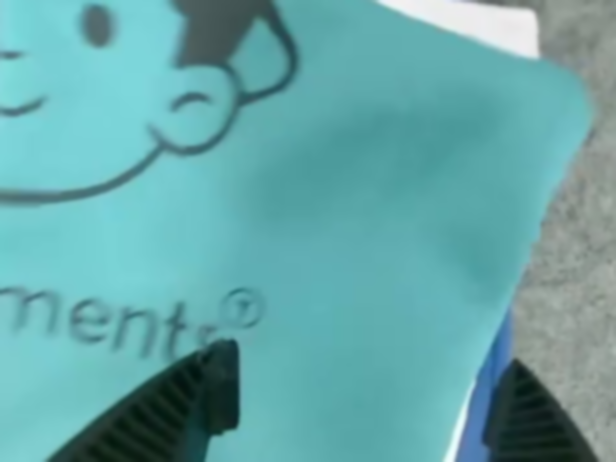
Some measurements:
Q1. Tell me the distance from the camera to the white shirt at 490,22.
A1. around 6.7 inches

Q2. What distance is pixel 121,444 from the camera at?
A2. around 3.7 inches

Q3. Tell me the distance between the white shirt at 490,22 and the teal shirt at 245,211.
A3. around 3.4 inches

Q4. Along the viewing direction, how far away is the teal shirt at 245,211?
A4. around 6.5 inches

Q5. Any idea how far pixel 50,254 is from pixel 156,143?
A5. around 1.7 inches

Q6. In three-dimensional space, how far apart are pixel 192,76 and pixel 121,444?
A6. around 4.0 inches

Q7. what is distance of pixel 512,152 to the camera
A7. around 5.5 inches

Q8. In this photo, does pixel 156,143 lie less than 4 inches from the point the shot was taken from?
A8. no

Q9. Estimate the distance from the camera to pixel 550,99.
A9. around 5.5 inches

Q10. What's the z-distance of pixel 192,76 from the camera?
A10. around 6.3 inches

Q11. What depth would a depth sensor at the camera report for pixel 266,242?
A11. around 6.5 inches

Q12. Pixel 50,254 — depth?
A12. around 6.4 inches

